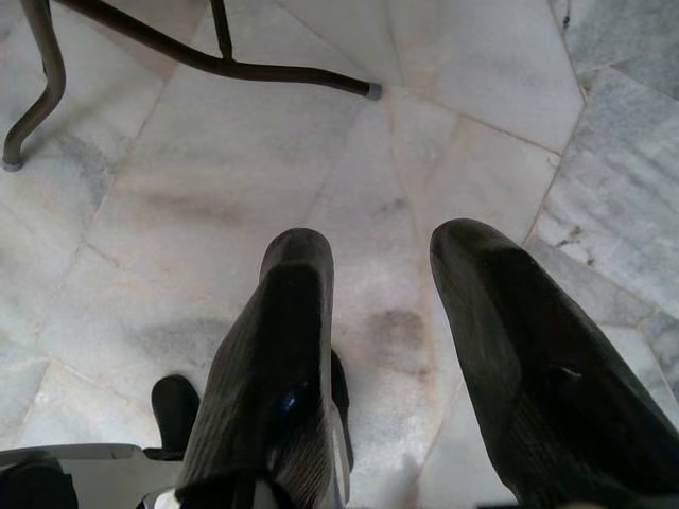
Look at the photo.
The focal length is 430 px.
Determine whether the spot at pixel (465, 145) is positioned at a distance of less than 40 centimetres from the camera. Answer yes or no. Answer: No.
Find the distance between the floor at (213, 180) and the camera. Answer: Around 67.0 centimetres.
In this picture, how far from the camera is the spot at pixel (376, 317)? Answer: Around 63.4 centimetres.
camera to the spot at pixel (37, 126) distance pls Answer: Around 69.8 centimetres.
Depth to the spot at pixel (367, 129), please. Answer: Around 66.2 centimetres.
